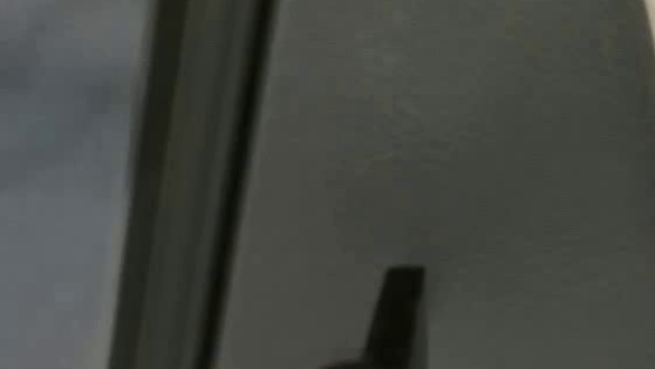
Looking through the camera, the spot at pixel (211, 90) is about 165 millimeters away.
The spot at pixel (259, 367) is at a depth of 179 millimeters.
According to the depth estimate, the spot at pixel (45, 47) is 161 millimeters from the camera.
